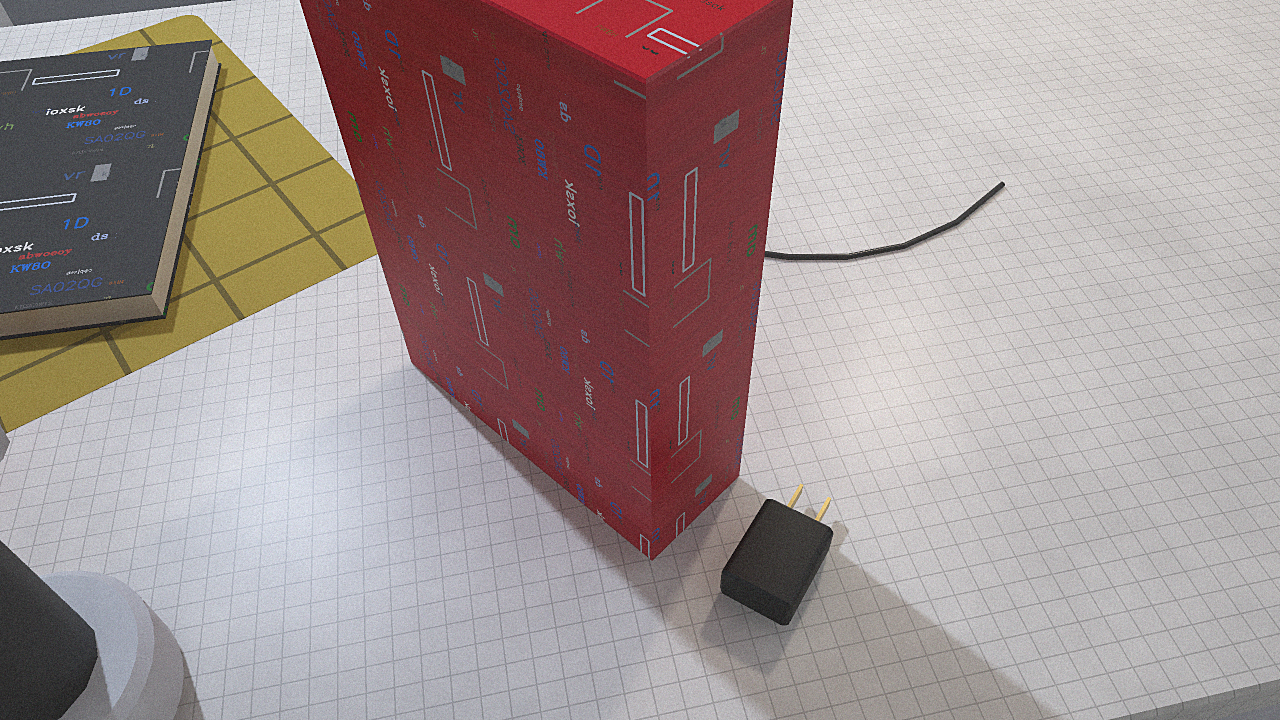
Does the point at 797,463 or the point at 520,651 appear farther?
the point at 797,463

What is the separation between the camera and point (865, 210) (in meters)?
0.529

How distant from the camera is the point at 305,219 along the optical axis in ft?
1.742

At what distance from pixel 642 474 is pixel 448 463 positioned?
117 millimetres

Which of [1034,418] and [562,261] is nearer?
[562,261]

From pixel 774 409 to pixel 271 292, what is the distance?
27.1 cm

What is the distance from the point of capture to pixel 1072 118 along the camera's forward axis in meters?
0.583

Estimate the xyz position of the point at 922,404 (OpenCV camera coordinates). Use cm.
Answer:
(13.3, 2.1, 43.7)

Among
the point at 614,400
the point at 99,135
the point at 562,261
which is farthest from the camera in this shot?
the point at 99,135

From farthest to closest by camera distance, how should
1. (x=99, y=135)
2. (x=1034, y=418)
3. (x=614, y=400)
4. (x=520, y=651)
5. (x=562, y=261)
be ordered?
(x=99, y=135)
(x=1034, y=418)
(x=520, y=651)
(x=614, y=400)
(x=562, y=261)

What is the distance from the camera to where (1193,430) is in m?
0.424

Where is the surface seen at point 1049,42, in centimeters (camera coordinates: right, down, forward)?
(28.2, -21.9, 64.1)

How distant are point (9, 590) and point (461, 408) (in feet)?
0.645

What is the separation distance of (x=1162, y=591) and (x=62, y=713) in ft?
1.339

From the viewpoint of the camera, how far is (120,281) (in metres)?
0.473

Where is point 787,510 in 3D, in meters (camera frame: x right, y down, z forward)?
(0.060, 0.061, 0.379)

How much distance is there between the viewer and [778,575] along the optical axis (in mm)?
360

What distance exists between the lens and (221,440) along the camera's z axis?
1.410 ft

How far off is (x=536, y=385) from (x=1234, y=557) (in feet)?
0.964

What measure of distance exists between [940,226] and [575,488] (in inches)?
10.22

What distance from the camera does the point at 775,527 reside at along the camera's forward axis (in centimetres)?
37.4

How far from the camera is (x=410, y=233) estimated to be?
1.196 ft
